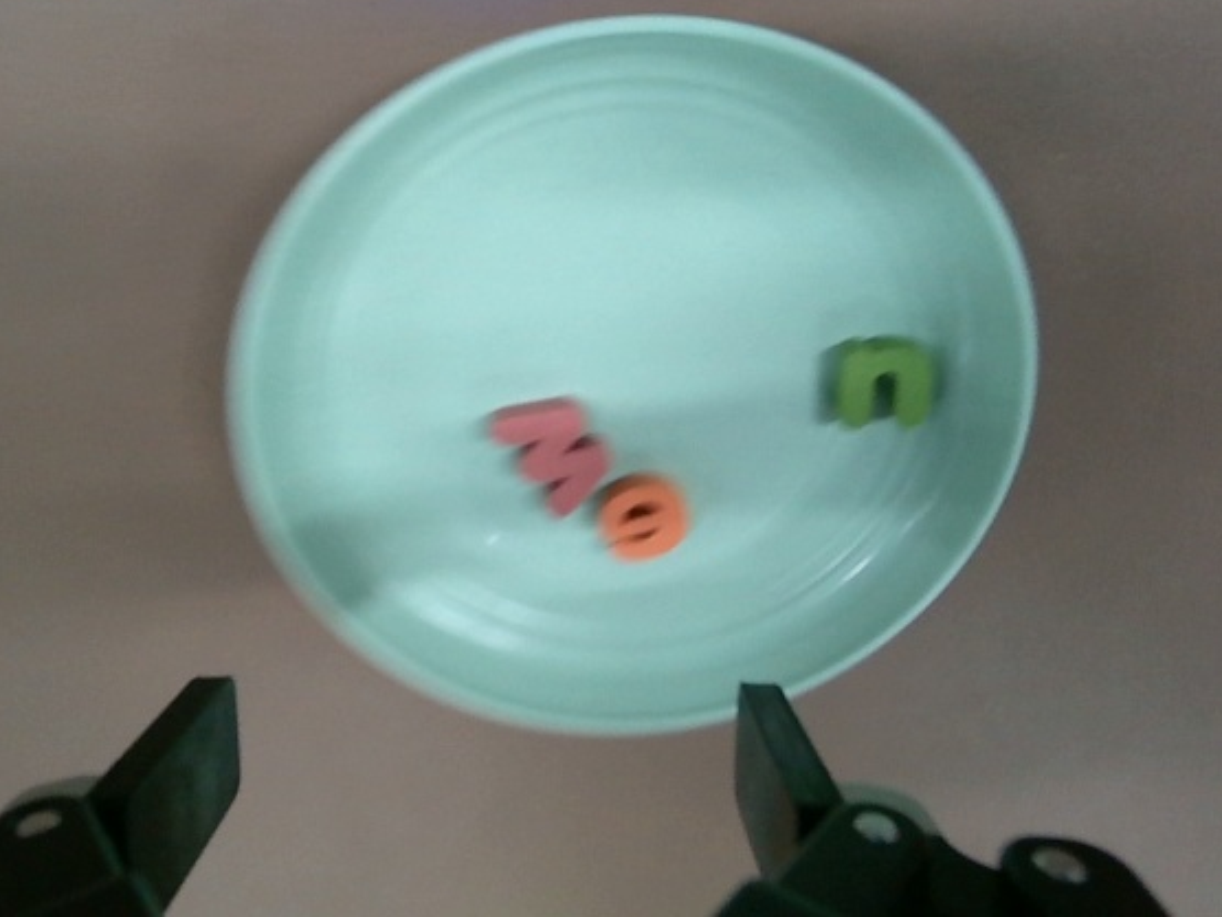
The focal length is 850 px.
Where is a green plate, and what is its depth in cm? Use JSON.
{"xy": [640, 218], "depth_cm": 21.1}
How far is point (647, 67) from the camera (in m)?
0.19
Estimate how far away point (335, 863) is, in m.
0.32
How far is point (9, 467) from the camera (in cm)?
24.5
